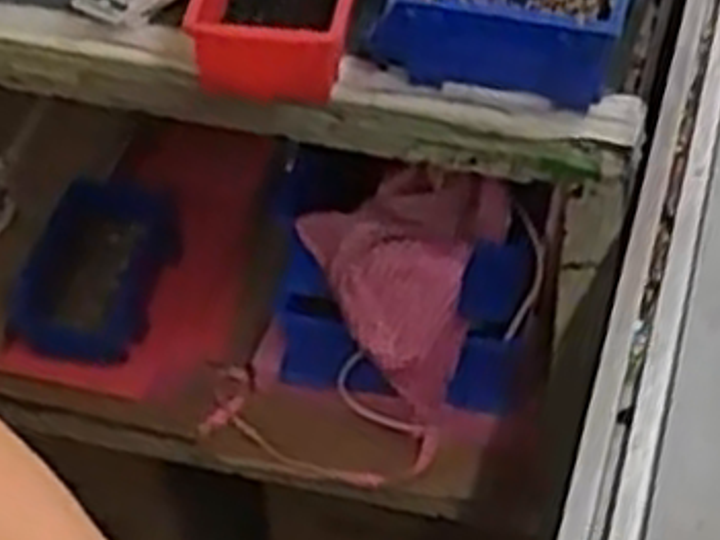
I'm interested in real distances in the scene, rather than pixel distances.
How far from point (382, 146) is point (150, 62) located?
0.164 metres

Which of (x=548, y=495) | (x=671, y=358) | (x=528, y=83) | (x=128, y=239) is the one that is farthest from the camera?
(x=128, y=239)

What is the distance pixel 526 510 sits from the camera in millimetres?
1129

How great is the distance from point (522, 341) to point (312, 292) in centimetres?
17.1

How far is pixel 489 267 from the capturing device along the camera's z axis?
110.5cm

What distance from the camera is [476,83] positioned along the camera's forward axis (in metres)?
0.925

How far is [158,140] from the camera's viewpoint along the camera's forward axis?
55.69 inches

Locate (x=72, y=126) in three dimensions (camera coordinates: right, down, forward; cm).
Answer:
(-26.4, -13.2, 134.4)

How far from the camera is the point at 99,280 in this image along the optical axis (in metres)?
1.322

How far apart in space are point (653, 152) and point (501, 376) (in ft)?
0.935

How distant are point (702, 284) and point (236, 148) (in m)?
0.629

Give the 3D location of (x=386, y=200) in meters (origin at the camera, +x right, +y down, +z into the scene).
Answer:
(0.020, -0.053, 1.087)

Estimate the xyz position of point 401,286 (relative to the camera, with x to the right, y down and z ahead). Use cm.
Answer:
(3.0, 1.2, 105.4)

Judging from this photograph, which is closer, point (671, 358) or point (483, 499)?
point (671, 358)

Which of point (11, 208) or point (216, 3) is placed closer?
point (216, 3)

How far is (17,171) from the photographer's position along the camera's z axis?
1352 mm

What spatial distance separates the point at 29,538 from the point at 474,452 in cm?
83.9

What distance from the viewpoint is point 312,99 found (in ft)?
3.049

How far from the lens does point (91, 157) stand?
1335mm

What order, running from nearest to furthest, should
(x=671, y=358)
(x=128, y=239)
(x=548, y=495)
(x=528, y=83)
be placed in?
(x=671, y=358) < (x=528, y=83) < (x=548, y=495) < (x=128, y=239)

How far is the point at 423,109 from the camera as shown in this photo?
91.4 cm

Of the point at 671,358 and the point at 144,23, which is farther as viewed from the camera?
the point at 144,23

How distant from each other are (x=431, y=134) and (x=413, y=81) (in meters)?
0.046
